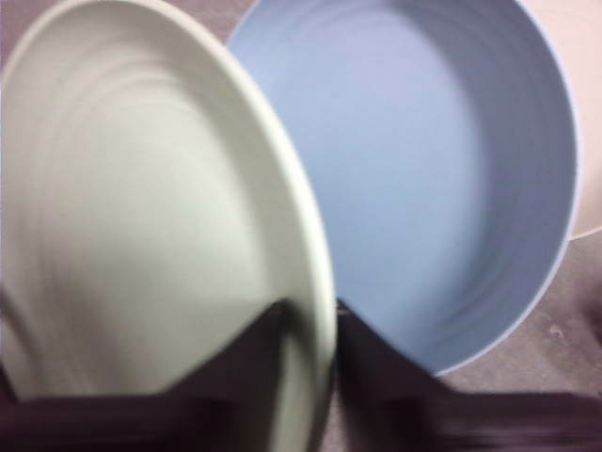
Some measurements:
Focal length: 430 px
Input: How far does point [193, 60] lie from the point of view of this shot in cm? Round it.
Output: Point [193, 60] appears at a camera distance of 13 cm.
Input: Which of the two, point [324, 174] or point [97, 90], is further from the camera?
Output: Of point [324, 174] and point [97, 90], the one with the larger depth is point [324, 174].
Input: Which is further into the scene, point [413, 322] or point [572, 101]?
Output: Ranking point [413, 322] and point [572, 101] by depth, the farther comes out as point [413, 322].
Input: Give an estimate of the distance between point [324, 174] and point [560, 256]. (Unit: cm) Round it.
Output: The actual distance between point [324, 174] and point [560, 256] is close to 12 cm.
Input: How much distance separates the camera from point [89, 64] in cm? Round it.
Output: Point [89, 64] sits 15 cm from the camera.
Input: depth from camera for point [560, 256]
(Unit: cm) Round it.
Output: The photo places point [560, 256] at a depth of 15 cm.
